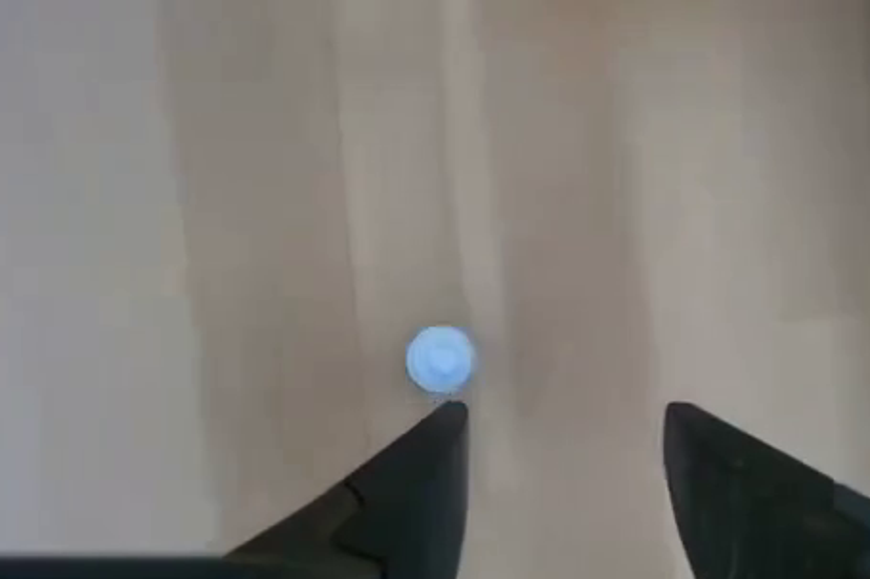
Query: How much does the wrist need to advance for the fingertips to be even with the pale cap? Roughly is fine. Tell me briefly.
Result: It's 3 inches.
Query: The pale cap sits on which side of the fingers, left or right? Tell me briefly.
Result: Going by the photo, left.
